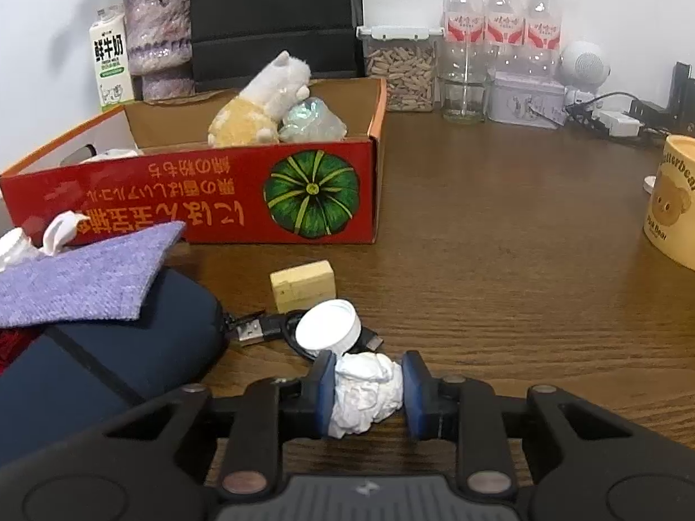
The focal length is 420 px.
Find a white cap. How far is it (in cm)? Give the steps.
Pixel: (332, 326)
Opposite edges: (302, 347), (356, 312)
Span in the image = √((356 - 302)² + (347 - 312)²) = 64 px
Real span ≈ 2.9 cm
Depth = focal length × real span / span in the image = 420 × 2.9 / 64 = 19.0 cm
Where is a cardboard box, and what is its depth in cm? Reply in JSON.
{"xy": [279, 193], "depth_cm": 24.7}
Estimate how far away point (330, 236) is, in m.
0.27
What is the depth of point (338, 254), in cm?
26.1
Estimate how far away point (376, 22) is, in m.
0.59
